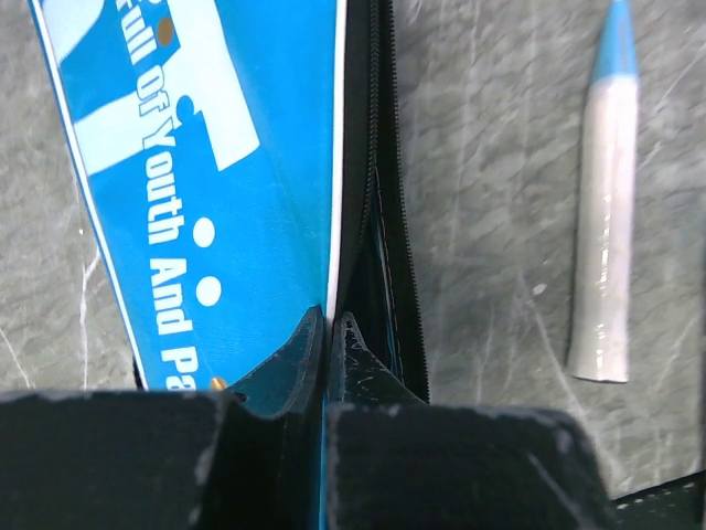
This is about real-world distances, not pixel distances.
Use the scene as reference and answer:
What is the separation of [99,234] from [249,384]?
0.621ft

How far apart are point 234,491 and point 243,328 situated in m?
0.14

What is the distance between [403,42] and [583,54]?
104 mm

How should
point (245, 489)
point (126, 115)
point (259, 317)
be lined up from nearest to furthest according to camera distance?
point (245, 489) < point (259, 317) < point (126, 115)

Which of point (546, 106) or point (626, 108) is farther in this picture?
point (546, 106)

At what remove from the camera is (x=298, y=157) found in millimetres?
157

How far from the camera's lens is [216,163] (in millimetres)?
181

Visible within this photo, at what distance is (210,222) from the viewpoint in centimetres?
18.4

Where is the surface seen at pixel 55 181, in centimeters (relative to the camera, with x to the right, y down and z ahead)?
(-16.7, -4.9, 24.2)

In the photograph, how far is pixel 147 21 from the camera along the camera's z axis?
0.659 feet

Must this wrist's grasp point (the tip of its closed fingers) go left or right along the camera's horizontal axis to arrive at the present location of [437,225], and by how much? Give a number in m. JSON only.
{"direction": "right", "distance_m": 0.055}

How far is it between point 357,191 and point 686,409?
0.810 feet

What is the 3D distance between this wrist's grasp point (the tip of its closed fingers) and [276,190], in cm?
5.4

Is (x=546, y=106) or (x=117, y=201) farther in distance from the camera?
(x=546, y=106)

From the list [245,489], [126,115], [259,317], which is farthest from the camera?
[126,115]

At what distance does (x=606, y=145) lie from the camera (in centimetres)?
22.8

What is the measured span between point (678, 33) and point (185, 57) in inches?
10.67

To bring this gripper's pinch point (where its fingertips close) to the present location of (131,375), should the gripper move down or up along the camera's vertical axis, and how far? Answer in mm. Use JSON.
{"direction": "down", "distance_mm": 44}

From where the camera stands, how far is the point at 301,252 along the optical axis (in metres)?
0.15

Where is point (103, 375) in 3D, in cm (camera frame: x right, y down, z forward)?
(-14.2, 6.2, 24.5)

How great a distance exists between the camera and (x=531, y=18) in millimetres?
244

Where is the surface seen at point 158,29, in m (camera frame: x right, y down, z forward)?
(-0.089, -0.110, 0.197)

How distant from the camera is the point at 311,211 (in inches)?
5.99

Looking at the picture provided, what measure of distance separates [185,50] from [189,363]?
13.9 centimetres

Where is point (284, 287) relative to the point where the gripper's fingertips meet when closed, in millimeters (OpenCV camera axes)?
(-19, -10, 10)

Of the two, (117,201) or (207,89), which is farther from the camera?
(117,201)

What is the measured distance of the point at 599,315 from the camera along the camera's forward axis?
8.96 inches
